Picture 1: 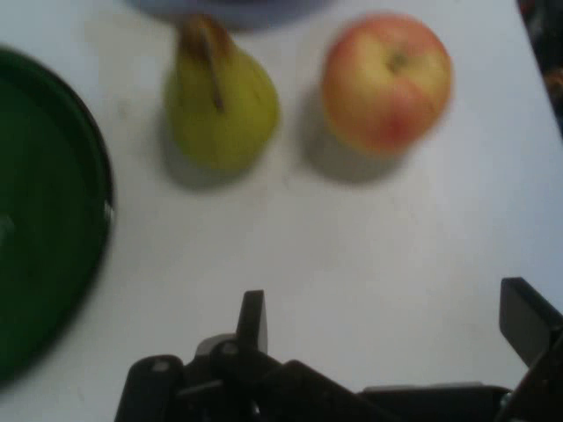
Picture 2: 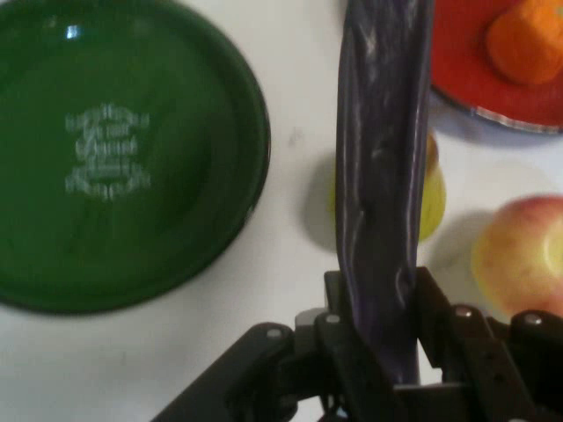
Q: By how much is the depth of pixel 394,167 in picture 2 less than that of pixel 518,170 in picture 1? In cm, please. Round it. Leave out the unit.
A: 21
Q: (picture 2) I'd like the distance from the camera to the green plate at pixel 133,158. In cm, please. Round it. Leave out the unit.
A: 36
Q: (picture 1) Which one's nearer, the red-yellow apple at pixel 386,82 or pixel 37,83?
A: red-yellow apple at pixel 386,82
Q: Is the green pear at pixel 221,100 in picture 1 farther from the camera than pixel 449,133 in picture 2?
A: nope
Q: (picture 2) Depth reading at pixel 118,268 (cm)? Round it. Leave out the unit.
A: 35
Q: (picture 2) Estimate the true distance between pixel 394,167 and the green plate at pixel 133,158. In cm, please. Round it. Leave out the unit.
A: 24
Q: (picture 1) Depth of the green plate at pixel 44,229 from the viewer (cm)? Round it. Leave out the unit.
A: 35
